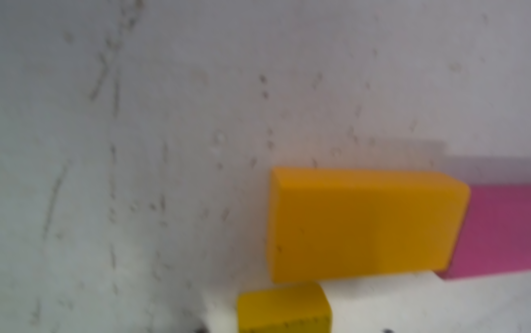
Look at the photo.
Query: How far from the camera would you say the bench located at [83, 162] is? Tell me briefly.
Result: It's about 3.0 inches away.
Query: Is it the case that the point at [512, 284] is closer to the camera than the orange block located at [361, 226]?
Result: No.
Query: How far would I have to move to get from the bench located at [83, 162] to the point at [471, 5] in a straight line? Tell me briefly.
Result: Just about 4.5 inches.
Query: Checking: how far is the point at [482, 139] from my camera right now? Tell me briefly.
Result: I'd estimate 3.5 inches.
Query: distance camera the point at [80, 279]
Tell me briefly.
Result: It's about 3.3 inches away.
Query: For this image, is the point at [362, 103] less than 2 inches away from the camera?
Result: No.
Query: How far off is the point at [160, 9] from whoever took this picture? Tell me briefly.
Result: The point at [160, 9] sits about 2.7 inches away.
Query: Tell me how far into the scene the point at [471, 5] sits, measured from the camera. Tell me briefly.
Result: That's 3.0 inches.
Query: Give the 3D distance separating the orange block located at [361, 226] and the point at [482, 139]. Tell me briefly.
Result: Somewhere around 2.3 inches.
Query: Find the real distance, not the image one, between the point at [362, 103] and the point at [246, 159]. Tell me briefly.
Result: 1.5 inches or so.
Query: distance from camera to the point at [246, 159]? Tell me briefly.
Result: Close to 3.2 inches.
